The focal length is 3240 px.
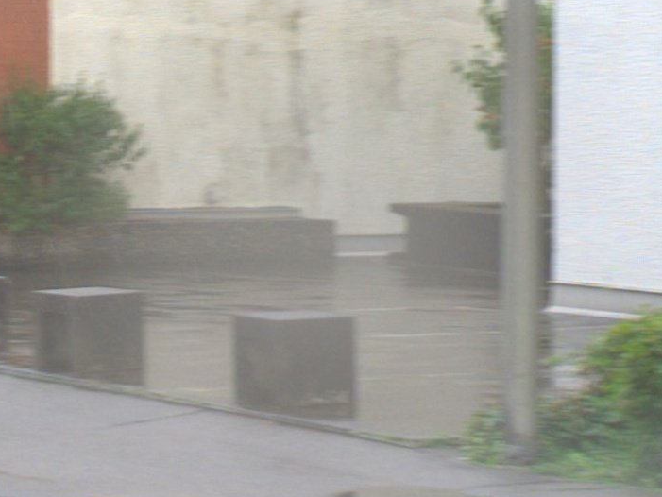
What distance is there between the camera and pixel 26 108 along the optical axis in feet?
88.8

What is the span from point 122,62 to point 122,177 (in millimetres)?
1189

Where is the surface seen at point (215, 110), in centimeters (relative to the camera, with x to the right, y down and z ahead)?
(-100, -120, 2812)

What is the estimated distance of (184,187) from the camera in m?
28.0

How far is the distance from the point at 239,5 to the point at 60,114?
219 cm

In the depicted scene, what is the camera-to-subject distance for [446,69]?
2922cm

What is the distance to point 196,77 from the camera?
2799 centimetres

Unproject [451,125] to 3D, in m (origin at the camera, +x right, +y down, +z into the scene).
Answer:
(1.09, -1.10, 29.21)

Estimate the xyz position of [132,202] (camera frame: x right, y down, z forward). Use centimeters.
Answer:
(-167, -38, 2715)

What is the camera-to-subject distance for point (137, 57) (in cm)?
2767

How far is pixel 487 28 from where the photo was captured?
29399 millimetres

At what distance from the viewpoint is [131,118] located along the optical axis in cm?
2701

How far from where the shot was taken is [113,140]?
26.9m

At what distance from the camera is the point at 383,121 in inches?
1137
